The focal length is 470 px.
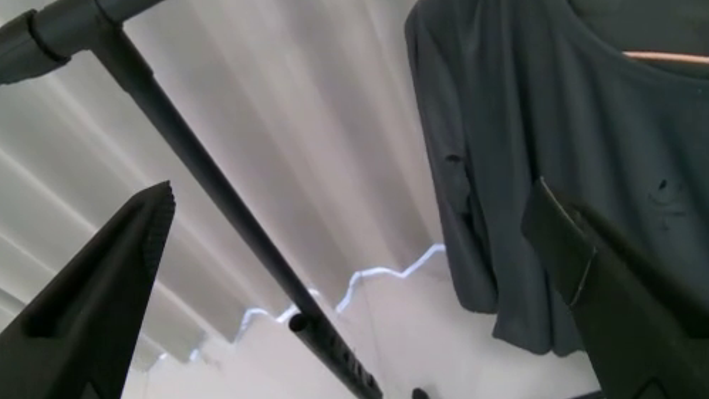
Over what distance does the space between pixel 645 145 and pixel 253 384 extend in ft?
4.011

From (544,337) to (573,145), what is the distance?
0.410m

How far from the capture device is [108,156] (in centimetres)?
97.4

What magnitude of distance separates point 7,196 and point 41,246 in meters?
0.155

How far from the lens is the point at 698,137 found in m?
0.380

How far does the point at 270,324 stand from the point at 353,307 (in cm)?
27.4

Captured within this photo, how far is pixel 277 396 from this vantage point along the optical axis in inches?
50.44

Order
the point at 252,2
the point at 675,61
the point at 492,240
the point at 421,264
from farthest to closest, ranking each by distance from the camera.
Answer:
the point at 421,264 > the point at 252,2 > the point at 492,240 > the point at 675,61

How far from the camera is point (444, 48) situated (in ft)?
1.441

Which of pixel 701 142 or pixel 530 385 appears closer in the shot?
pixel 701 142

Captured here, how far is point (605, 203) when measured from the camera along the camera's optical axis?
18.53 inches

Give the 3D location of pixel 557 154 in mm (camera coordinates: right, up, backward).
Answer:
(197, 44, -470)

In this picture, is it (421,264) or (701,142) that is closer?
(701,142)

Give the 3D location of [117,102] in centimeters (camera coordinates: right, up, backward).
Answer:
(-47.7, 19.5, -89.1)

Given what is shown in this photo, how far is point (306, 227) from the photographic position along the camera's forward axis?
49.08 inches

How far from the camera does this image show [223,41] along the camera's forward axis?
87.8 cm

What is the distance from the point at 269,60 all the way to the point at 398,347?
32.28 inches

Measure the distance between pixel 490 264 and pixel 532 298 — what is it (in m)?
0.074

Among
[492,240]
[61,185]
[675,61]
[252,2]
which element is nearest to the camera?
[675,61]

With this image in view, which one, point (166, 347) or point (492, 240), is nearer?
point (492, 240)

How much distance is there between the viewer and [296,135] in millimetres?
1060

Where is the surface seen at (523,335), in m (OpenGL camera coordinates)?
(0.272, -0.222, -0.770)

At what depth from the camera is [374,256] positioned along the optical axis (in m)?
1.394
